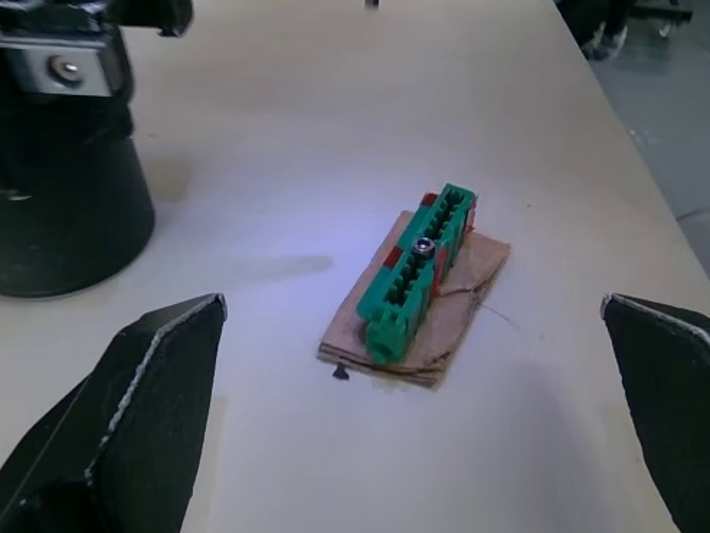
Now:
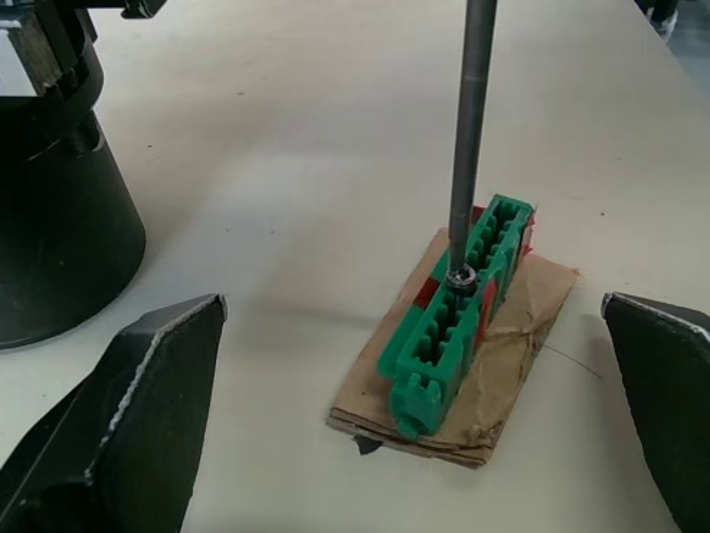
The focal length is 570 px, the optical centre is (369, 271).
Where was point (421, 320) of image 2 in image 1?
[389, 276]
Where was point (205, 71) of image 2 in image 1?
[197, 72]
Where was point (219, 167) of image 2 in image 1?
[215, 156]
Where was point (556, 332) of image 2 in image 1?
[493, 290]
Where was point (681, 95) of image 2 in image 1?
[604, 107]
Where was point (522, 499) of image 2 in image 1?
[463, 407]
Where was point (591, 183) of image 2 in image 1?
[526, 176]
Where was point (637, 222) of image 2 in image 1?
[561, 207]
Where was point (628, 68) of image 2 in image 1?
[562, 83]
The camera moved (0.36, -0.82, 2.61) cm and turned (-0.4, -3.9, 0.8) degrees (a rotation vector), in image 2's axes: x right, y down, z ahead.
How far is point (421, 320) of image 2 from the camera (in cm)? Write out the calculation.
Match in image 1: (389, 276)
Lens distortion: small
With the camera's turn undone = (389, 276) rotated by (0.4, 3.9, -0.8) degrees = (428, 271)
Shift in y = 271 − 320 = -49 px
Pixels from centre = 271 − 271 = 0 px
Depth = (focal length × move down − pixels from centre × move ahead) / shift = (570 × (-0.82) − 0 × 2.61) / (-49) = (-467.4 − 0) / (-49) = -467.4 / (-49) = 9.5 cm
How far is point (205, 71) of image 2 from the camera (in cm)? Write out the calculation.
Match in image 1: (197, 72)
Lens distortion: small
With the camera's turn undone = (197, 72) rotated by (0.4, 3.9, -0.8) degrees = (235, 73)
Shift in x = 235 − 205 = 30 px
Pixels from centre = 235 − 369 = -134 px
Depth = (focal length × move right − pixels from centre × move ahead) / shift = (570 × 0.36 − (-134) × 2.61) / 30 = (205.2 − (-349.74)) / 30 = 554.94 / 30 = 18.5 cm
